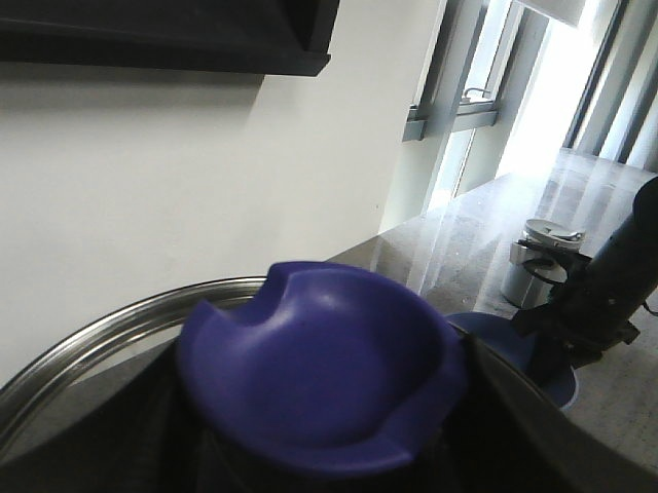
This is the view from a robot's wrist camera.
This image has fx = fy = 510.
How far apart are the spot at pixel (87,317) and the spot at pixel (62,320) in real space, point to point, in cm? 2.3 centimeters
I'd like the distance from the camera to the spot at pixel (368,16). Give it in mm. 635 millimeters
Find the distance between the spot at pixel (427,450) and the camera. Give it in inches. 4.1 inches
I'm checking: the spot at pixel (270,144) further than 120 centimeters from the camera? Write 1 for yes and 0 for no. 0
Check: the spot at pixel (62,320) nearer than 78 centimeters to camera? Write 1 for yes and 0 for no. 1
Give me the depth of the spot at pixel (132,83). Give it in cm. 40.1 centimeters
